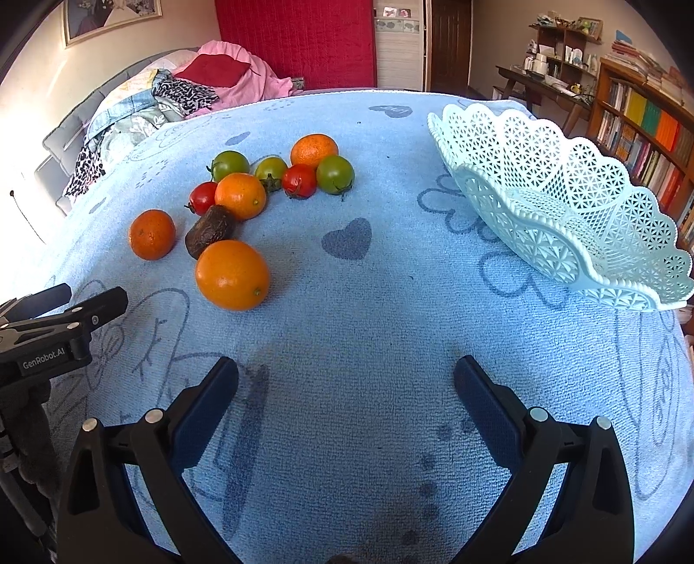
By my estimate, the surface at x=217, y=180 is 20.4 cm from the camera.
The distance from the camera to the orange seen at x=232, y=274 is 11.9 cm.
The camera depth at the basket seen at x=564, y=208 is 16.3 cm.
